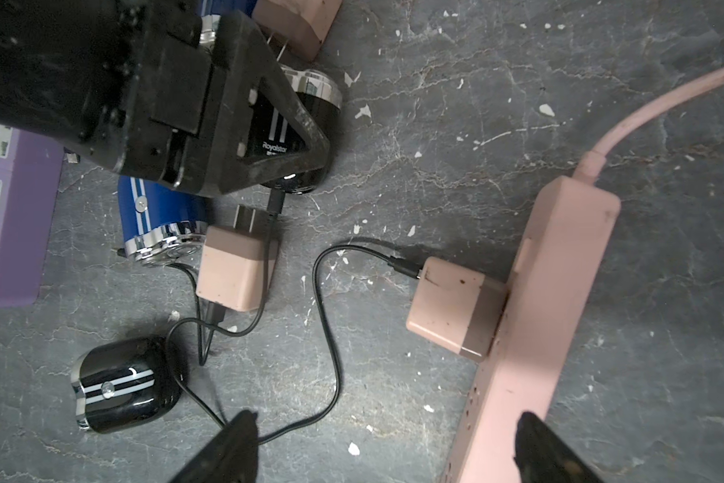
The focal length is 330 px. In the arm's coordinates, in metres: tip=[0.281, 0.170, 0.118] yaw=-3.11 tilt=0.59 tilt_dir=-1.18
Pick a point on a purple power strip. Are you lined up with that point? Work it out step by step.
Purple power strip: pixel (16, 198)
Spot straight below the gripper: (434, 343)
Gap right in the picture ~ -0.318 m
Gap up in the picture ~ 0.091 m
Picture right, in the arm's axes = (cos(yaw), sin(yaw)) = (cos(-3.11), sin(-3.11)) = (-1.000, -0.032)
Picture up, in the arm's axes = (-sin(yaw), cos(yaw)) = (0.032, -1.000)
Move = gap right * picture right + gap up * picture up = -0.318 * (-1.000, -0.032) + 0.091 * (0.032, -1.000) = (0.321, -0.081) m
Goal = tip + move = (0.281, 0.170) + (0.321, -0.081) = (0.602, 0.089) m
Length of the move = sqrt(0.321**2 + (-0.081)**2) = 0.331 m
Lined up (within 0.02 m)? 0.331 >= 0.02, so no
